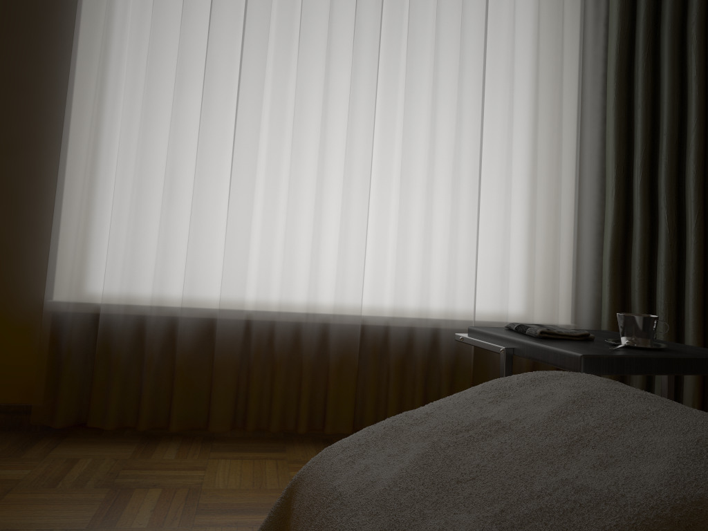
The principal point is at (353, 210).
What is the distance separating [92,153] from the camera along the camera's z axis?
2.23 m

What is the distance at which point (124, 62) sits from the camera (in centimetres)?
233

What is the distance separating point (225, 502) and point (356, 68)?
160 cm

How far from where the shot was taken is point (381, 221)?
7.92 feet

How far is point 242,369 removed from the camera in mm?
2318

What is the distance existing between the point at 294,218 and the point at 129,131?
2.28 feet

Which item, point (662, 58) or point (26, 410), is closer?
point (26, 410)

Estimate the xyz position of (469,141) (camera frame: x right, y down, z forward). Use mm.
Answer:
(473, -282, 2493)

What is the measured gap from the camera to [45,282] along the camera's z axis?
2.21 metres

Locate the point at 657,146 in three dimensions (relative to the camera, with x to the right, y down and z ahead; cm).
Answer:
(121, -25, 244)

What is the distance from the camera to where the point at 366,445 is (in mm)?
996

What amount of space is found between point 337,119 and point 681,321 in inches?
60.1

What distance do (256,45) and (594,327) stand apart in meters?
1.78

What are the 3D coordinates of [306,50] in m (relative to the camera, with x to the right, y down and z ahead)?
(-0.19, -0.63, 2.41)

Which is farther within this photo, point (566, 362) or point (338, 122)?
point (338, 122)

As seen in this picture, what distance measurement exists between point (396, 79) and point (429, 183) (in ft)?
1.45

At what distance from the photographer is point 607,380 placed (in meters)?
1.07

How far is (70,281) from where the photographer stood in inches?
86.6

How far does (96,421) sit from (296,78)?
4.81 ft

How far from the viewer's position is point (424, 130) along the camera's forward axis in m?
2.48

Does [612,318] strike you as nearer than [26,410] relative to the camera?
No

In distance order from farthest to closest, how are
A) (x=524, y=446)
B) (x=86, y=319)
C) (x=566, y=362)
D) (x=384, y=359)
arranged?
1. (x=384, y=359)
2. (x=86, y=319)
3. (x=566, y=362)
4. (x=524, y=446)

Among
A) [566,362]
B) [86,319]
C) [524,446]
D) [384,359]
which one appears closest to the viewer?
[524,446]
